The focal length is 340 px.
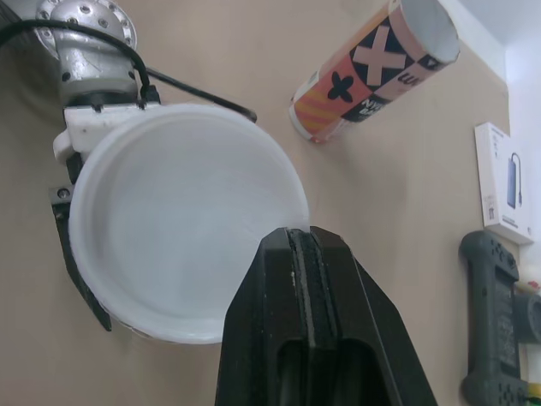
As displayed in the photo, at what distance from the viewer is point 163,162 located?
0.317 feet

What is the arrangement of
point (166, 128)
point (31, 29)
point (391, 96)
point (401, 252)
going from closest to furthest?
1. point (166, 128)
2. point (31, 29)
3. point (391, 96)
4. point (401, 252)

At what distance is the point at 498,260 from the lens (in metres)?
0.430

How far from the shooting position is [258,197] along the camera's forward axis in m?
0.103

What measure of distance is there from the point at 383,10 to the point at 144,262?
0.256 meters

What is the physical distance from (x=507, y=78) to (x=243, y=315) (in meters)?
0.811

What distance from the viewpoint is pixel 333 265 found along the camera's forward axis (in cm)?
6.9

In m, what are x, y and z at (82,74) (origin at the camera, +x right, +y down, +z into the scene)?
(-0.115, -0.078, 0.203)

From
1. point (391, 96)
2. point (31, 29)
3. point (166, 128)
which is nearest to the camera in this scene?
point (166, 128)

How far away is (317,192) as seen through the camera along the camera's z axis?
0.348m

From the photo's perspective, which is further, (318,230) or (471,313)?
(471,313)

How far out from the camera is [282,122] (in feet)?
1.149

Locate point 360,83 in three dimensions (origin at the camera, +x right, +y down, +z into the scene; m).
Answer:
(0.075, -0.100, 0.280)

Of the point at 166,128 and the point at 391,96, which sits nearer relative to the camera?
the point at 166,128

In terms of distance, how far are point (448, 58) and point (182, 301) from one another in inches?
10.04

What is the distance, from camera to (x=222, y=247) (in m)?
0.104

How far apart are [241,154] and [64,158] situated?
154 millimetres

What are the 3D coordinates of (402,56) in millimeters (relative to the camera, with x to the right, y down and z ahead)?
(98, -109, 248)

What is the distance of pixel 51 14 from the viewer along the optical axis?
20.5 cm

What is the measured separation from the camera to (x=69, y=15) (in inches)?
8.10

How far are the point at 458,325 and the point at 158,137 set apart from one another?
43.8 centimetres

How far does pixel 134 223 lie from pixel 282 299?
0.056 meters

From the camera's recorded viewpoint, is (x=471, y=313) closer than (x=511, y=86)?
Yes
